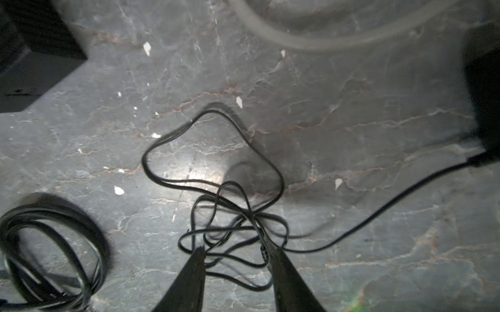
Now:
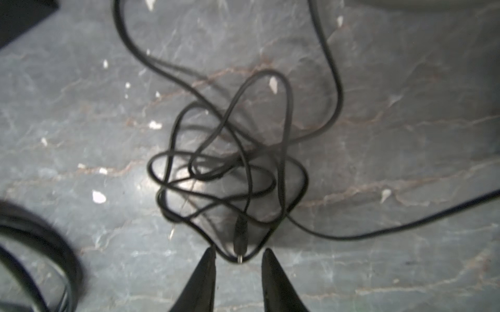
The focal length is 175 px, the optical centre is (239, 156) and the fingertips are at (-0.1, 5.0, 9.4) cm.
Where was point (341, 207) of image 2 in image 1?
[303, 194]
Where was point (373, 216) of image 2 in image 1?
[330, 201]
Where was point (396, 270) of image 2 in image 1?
[357, 246]
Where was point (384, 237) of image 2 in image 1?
[343, 219]
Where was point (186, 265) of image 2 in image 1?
[186, 243]
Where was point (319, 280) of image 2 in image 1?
[293, 255]
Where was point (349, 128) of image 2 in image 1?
[301, 131]
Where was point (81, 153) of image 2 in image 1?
[105, 158]
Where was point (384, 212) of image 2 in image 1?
[339, 197]
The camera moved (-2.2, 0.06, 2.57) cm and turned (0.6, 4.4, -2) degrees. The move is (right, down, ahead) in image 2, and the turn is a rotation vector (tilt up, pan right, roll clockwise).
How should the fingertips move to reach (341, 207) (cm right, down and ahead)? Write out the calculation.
Same point in image 1: (303, 194)
Lens distortion: small
Without the rotation = (303, 194) rotated by (-0.6, -4.4, 2) degrees = (287, 197)
Disparity in x = 287 - 341 = -54 px
Pixels from centre = 287 - 239 = 48 px
Depth = (focal length * move right - pixels from centre * move ahead) / disparity = (175 * (-2.2) - 48 * 2.57) / (-54) = (-385 - 123.36) / (-54) = -508.36 / (-54) = 9.4 cm
Right of the camera = (x - centre x) * depth / focal length = (341 - 239) * 9.4 / 175 = 5.5 cm
Down from the camera = (y - centre y) * depth / focal length = (207 - 156) * 9.4 / 175 = 2.7 cm
From the fingertips = (right, down, depth) - fingertips = (5.5, 2.7, 9.4) - (-0.1, 5.0, 9.4) = (5.6, -2.3, 0.0) cm
Would the fingertips close on that exact spot? no
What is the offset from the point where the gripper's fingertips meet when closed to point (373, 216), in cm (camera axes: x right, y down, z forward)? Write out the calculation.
Same point in image 1: (330, 201)
Lens distortion: small
Without the rotation = (330, 201) rotated by (-0.6, -4.4, 2) degrees = (312, 204)
Disparity in x = 312 - 373 = -61 px
Pixels from centre = 312 - 239 = 73 px
Depth = (focal length * move right - pixels from centre * move ahead) / disparity = (175 * (-2.2) - 73 * 2.57) / (-61) = (-385 - 187.61) / (-61) = -572.61 / (-61) = 9.4 cm
Right of the camera: about 7.2 cm
Down from the camera: about 3.0 cm
From the fingertips = (right, down, depth) - fingertips = (7.2, 3.0, 9.4) - (-0.1, 5.0, 9.4) = (7.3, -2.0, 0.0) cm
Would the fingertips close on that exact spot? no
